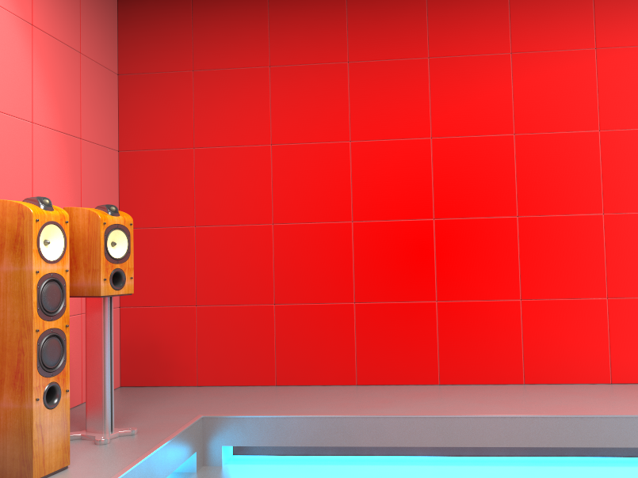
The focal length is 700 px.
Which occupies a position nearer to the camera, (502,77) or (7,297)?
(7,297)

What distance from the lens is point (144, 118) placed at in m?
4.54

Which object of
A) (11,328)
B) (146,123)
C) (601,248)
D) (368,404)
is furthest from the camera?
(146,123)

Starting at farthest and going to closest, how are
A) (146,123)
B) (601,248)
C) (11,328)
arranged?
(146,123) > (601,248) > (11,328)

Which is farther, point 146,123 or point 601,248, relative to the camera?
point 146,123

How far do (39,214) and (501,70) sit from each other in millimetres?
2810

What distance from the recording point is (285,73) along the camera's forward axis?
4.41 m

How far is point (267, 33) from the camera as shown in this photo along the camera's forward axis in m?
4.43

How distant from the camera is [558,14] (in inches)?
164

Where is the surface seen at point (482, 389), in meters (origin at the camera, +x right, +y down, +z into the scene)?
(0.94, 0.87, 4.04)

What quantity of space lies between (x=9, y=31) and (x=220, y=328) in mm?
2061

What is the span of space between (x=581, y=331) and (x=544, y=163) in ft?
3.35

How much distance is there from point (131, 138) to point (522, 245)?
2546 mm

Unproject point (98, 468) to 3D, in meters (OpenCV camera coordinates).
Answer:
(-0.85, 0.88, 2.78)

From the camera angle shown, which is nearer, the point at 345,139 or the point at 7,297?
the point at 7,297

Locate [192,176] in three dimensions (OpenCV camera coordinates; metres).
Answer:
(-0.80, -0.40, 4.48)

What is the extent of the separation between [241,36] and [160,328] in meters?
1.93

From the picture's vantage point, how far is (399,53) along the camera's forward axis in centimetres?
430

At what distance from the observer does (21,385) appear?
2630 mm

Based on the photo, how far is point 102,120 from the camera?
4.34 metres

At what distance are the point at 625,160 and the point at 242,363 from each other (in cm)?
263

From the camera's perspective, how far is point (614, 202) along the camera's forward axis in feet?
13.4

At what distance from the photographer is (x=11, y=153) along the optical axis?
3392 mm
